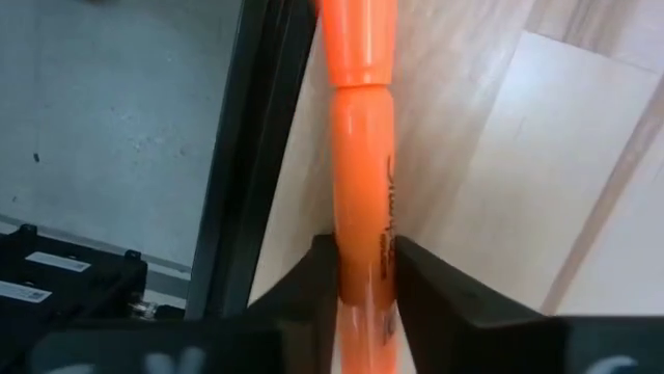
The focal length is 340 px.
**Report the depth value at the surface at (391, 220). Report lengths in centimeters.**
8.6 cm from the camera.

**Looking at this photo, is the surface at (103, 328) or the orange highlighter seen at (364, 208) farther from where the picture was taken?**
Probably the orange highlighter seen at (364, 208).

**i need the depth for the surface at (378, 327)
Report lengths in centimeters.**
It's roughly 8.9 cm from the lens.

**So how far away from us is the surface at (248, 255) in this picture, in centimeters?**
9.4 cm, roughly.

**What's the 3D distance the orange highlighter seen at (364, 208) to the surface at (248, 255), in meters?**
They're about 0.037 m apart.

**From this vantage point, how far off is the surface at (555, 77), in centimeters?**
The surface at (555, 77) sits about 8.4 cm away.

